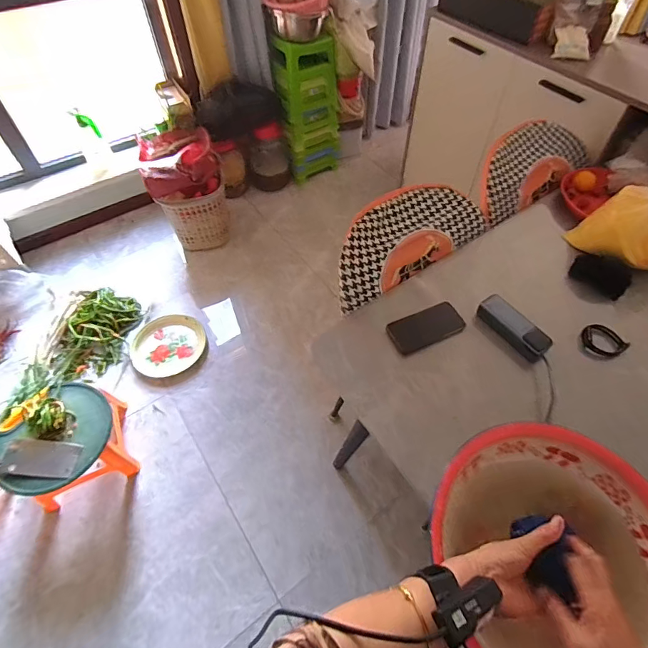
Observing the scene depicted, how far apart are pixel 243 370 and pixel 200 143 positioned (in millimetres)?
1068

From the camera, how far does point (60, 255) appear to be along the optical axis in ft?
6.987

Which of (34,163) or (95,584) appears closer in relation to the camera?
(95,584)

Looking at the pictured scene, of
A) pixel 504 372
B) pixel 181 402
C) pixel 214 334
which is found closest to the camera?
pixel 504 372

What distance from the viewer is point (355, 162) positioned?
2.704 m

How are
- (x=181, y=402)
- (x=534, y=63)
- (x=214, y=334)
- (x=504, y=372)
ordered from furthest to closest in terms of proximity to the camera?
1. (x=214, y=334)
2. (x=181, y=402)
3. (x=534, y=63)
4. (x=504, y=372)

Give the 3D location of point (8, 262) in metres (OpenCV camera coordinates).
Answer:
(-1.276, -0.263, 1.718)

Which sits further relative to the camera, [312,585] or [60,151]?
[60,151]

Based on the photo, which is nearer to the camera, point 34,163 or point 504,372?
point 504,372

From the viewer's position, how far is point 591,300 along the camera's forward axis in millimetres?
971

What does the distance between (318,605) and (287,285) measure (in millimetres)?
1257

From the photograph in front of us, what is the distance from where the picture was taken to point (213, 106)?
204.3cm

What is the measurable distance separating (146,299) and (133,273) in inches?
7.84

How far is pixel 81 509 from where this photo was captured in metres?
1.464

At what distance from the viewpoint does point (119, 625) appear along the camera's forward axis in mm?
1336

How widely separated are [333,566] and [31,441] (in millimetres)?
982

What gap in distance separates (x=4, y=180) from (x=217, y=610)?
6.620 ft

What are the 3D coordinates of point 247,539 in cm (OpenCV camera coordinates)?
(-24.7, 69.4, 143.0)

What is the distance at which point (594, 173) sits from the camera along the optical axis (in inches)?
45.91

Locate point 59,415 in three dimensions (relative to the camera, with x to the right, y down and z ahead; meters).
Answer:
(-0.807, 0.271, 1.331)

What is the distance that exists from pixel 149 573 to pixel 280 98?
2114mm

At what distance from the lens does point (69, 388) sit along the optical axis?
137.9 centimetres

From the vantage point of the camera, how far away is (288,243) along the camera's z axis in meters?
2.196
